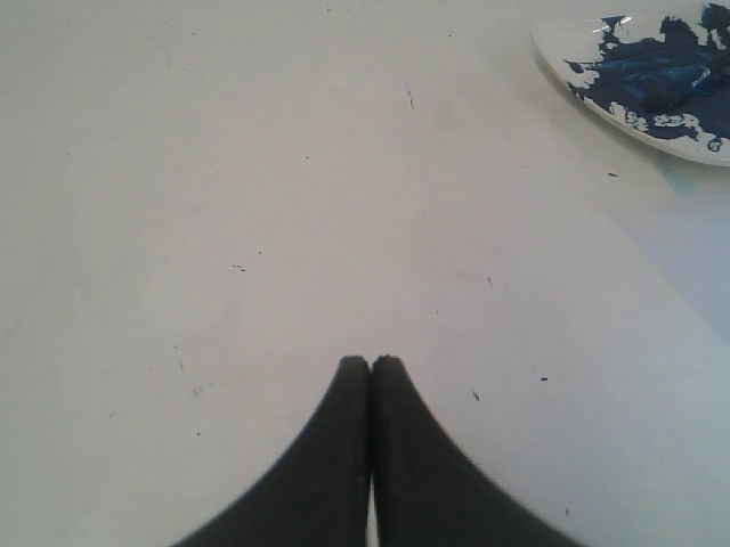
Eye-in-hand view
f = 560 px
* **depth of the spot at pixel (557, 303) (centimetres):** 30.8
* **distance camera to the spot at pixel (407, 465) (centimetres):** 7.7
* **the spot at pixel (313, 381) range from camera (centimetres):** 26.5
